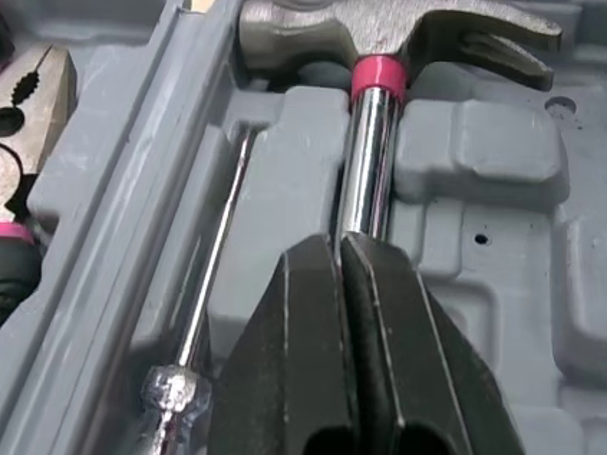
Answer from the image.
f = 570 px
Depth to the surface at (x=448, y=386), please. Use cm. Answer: 6.1 cm.
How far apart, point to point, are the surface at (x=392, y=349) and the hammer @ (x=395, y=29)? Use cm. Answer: 9.3 cm.
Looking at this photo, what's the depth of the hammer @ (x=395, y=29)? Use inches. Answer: 5.3 in.
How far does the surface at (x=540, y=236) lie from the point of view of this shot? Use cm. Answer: 11.8 cm.
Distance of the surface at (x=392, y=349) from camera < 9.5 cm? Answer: Yes.
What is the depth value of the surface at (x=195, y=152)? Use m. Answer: 0.132 m.
